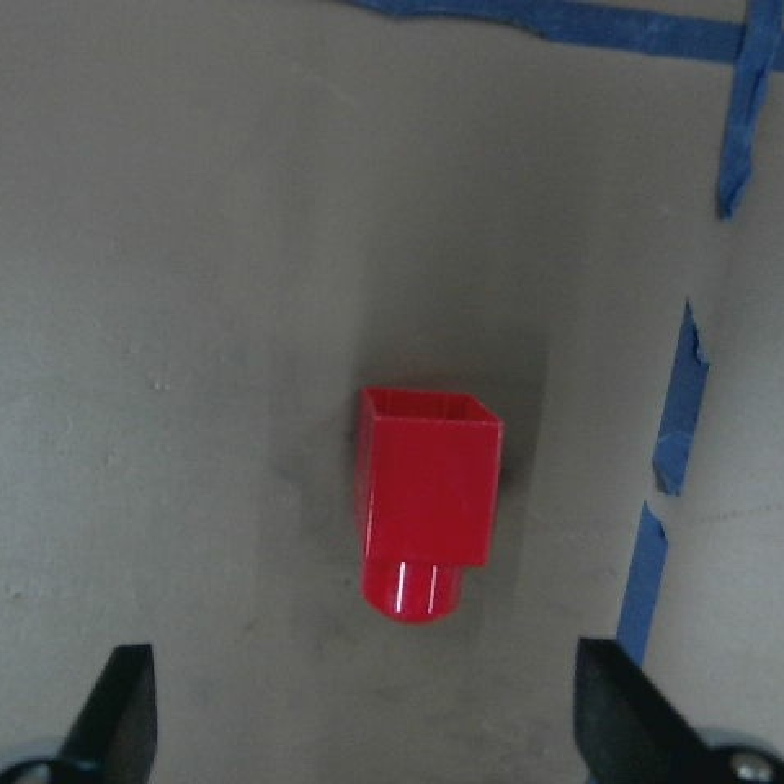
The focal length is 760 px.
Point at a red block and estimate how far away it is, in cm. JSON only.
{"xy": [430, 445], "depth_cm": 17.8}
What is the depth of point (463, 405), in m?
0.206
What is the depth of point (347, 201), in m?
0.196
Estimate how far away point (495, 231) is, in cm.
19.9
